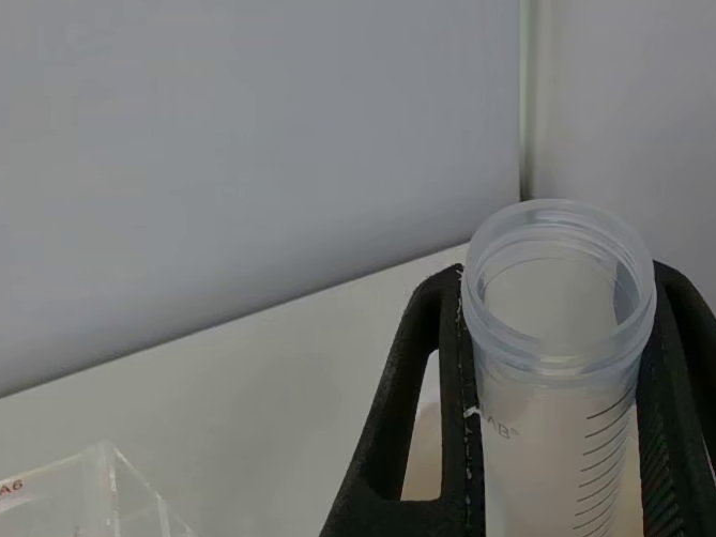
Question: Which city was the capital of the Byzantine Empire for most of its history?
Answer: Constantinople was the capital of the Byzantine Empire for most of its history.

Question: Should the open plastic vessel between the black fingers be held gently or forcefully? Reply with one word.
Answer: Gently

Question: Tell me the distance from the viewpoint to the point at (432, 188). (Unit: millimeters) No need to be exact. Leave out the unit.
Answer: 336

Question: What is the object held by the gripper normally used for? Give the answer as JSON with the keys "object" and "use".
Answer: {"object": "plastic tube", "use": "holding and measuring liquid samples"}

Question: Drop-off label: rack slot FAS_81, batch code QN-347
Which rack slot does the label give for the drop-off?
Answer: Rack slot FAS_81

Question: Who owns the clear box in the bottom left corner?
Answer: The photo doesn't show who owns the clear box, so I can't tell.

